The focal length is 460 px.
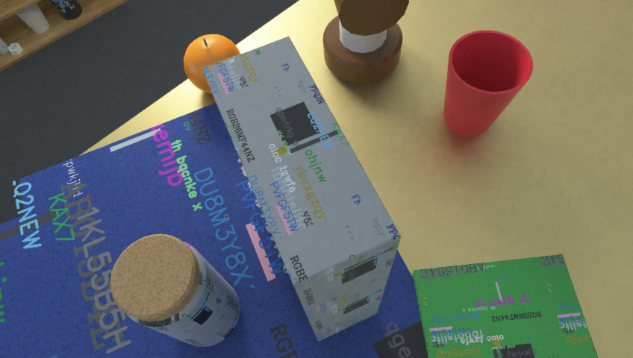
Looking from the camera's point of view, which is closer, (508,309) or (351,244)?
(351,244)

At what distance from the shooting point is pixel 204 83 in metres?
0.517

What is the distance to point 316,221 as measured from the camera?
241 mm

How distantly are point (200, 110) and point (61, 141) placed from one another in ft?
4.013

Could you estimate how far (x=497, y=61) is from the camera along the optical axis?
18.82 inches

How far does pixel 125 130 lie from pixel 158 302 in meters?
0.298

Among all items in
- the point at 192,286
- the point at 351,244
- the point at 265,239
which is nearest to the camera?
the point at 351,244

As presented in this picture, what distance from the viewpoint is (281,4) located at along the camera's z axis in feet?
5.776

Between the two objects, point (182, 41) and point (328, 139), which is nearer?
point (328, 139)

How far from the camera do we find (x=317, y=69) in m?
0.564

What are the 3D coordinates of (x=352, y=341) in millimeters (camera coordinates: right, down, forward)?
(33, 148, 422)

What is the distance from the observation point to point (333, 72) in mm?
553

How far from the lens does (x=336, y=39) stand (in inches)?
21.18

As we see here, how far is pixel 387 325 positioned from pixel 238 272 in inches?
5.97

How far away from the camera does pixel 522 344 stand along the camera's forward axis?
403 millimetres

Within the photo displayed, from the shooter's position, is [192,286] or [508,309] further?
[508,309]

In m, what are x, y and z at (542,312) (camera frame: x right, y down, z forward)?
(0.202, 0.120, 0.413)

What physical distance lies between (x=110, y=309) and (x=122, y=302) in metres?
0.165

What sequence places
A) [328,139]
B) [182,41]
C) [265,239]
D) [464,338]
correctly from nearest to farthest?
[328,139], [464,338], [265,239], [182,41]

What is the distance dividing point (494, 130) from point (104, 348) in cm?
45.6

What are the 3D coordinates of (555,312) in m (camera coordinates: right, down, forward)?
(0.214, 0.120, 0.413)

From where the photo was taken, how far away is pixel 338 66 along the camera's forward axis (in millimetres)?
534

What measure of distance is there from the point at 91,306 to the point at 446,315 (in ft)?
1.112
